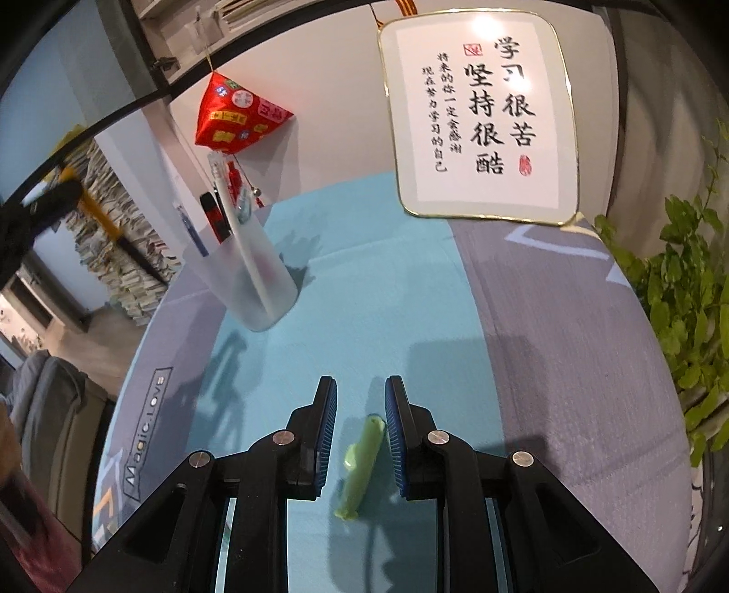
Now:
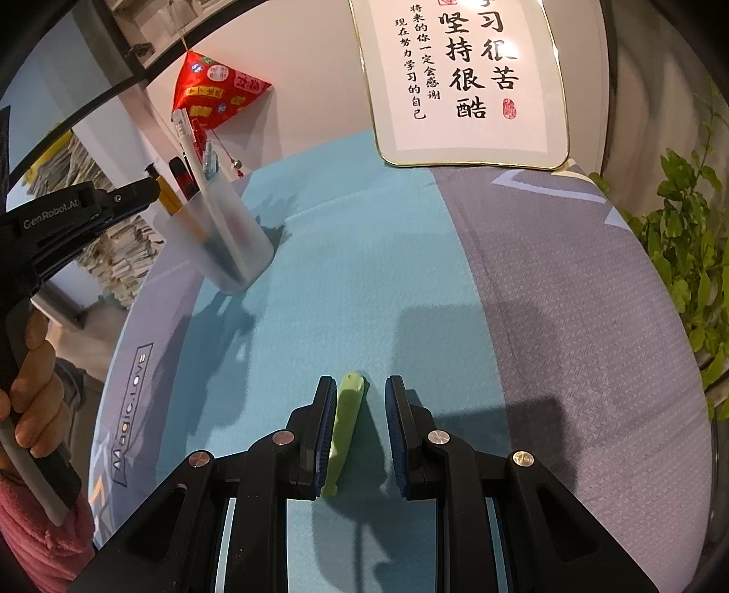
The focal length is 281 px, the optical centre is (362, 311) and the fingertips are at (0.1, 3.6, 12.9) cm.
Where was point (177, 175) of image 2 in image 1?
[208, 210]
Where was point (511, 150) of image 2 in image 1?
[524, 205]
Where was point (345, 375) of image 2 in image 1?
[366, 416]
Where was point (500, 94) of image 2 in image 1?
[517, 150]
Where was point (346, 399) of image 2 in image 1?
[368, 436]
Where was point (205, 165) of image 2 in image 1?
[238, 209]
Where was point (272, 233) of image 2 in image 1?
[295, 273]
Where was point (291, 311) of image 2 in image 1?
[314, 352]
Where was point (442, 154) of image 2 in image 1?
[460, 207]
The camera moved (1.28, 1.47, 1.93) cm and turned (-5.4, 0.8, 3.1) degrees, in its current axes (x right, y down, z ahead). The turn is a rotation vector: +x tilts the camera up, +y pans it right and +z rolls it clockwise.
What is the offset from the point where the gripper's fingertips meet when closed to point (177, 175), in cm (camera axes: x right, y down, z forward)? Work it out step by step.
Same point in image 1: (208, 210)
Lens distortion: too large to triangulate
Depth by eye ≈ 18.8 cm
Right of the camera ≈ -16.4 cm
Down from the camera ≈ -12.1 cm
Offset = (right, down, depth) - fingertips = (-16.4, -12.1, 18.8) - (0.1, 3.6, 12.9) = (-16.5, -15.7, 5.9) cm
Would the fingertips close on that exact spot? no
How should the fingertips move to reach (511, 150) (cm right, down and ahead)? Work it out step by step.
Same point in image 1: (524, 205)
Lens distortion: too large to triangulate
Depth by eye ≈ 20.0 cm
Right of the camera ≈ 13.7 cm
Down from the camera ≈ -14.8 cm
Offset = (right, down, depth) - fingertips = (13.7, -14.8, 20.0) - (0.1, 3.6, 12.9) = (13.6, -18.4, 7.1) cm
Would the fingertips close on that exact spot? no
